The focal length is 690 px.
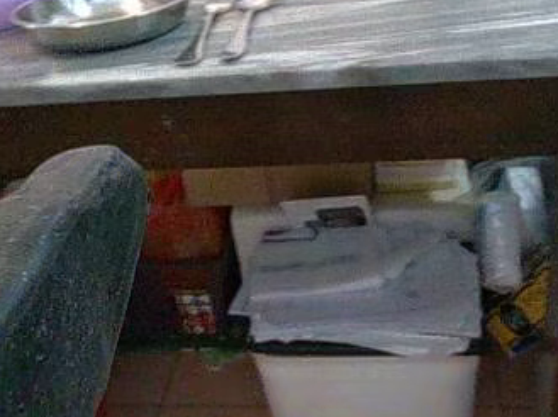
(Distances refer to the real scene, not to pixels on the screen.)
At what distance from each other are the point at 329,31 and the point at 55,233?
483mm

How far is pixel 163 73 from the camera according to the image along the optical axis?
1.628ft

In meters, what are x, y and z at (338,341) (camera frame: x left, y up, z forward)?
(-0.079, -0.176, 0.935)

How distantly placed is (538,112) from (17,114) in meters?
0.388

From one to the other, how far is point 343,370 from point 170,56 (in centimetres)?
58.2

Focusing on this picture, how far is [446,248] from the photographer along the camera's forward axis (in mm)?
1017

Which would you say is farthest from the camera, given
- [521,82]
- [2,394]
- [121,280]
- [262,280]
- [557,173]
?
[262,280]

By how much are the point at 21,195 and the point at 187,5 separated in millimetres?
526

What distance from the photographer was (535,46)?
1.497 feet

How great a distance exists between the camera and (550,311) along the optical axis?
63.1 cm

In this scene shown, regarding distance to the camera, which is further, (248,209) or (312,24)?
(248,209)

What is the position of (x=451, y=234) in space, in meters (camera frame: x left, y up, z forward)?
(-0.263, -0.040, 1.045)

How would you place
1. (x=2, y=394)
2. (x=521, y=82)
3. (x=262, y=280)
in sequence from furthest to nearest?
(x=262, y=280) > (x=521, y=82) > (x=2, y=394)

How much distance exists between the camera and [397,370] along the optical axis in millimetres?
949

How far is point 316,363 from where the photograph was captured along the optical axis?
96.5 cm

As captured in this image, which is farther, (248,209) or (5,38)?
(248,209)

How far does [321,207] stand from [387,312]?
198 mm

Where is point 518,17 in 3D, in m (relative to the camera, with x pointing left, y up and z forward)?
(-0.184, 0.147, 0.514)

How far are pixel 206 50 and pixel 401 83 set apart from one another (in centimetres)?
15.8

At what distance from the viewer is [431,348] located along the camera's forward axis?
0.919m

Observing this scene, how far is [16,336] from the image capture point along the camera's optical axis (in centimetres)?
6.5

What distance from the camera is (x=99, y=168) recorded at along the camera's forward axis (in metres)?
0.087

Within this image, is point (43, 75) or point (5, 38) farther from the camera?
point (5, 38)
